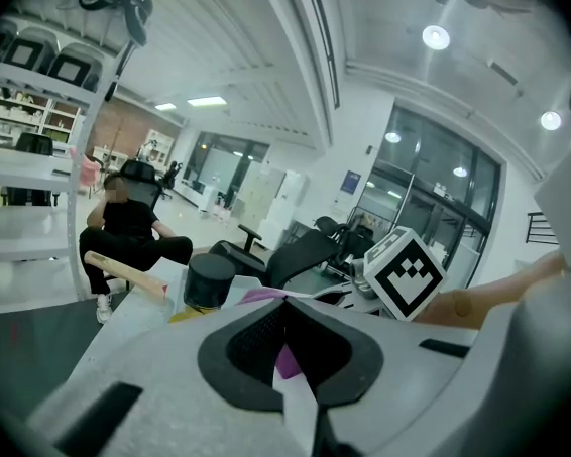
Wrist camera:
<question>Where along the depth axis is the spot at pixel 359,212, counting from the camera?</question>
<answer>~2.976 metres</answer>
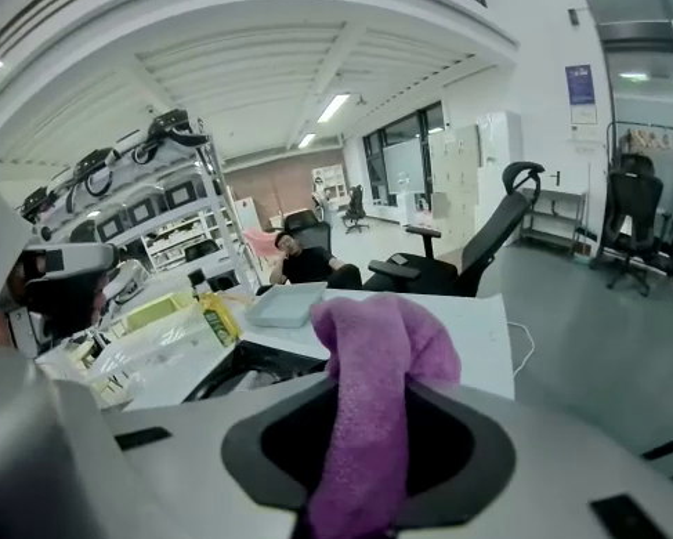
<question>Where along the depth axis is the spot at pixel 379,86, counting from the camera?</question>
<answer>~2.874 metres</answer>
